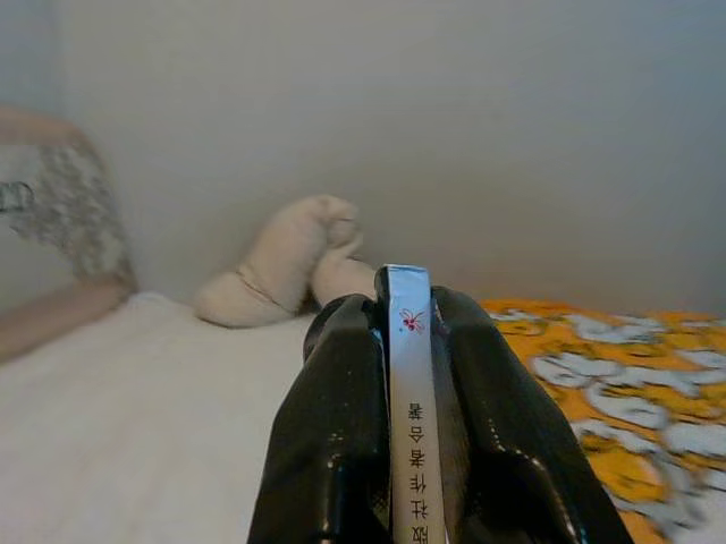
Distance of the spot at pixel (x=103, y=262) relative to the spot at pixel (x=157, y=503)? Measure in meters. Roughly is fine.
Straight line: 0.85 m.

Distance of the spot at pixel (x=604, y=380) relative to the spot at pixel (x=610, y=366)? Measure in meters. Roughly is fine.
Straight line: 0.07 m.

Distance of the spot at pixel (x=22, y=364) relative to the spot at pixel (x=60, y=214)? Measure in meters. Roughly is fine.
Straight line: 0.36 m.

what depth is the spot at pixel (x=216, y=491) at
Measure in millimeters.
Roughly 504 mm from the viewpoint.

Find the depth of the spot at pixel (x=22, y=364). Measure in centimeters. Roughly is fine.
Its depth is about 83 cm.

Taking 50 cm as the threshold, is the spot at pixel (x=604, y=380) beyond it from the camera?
Yes.

